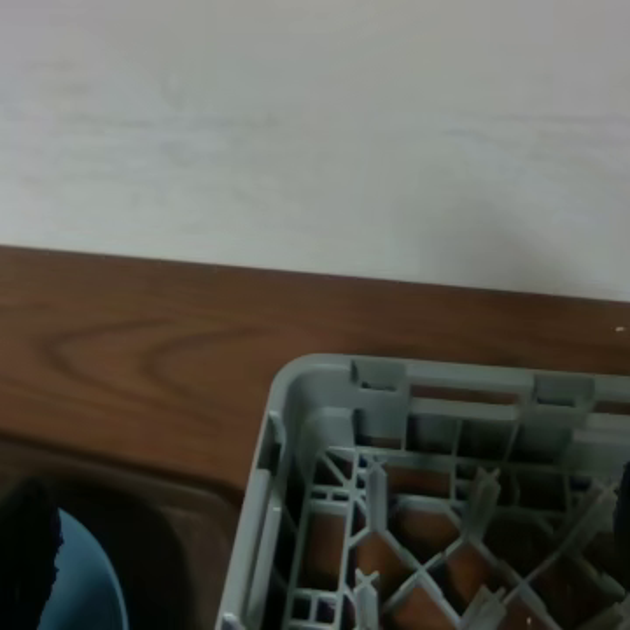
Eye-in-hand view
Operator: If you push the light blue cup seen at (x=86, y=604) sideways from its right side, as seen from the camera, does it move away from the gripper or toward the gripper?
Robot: away from the gripper
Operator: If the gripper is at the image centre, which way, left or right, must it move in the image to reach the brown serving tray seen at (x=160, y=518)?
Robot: left
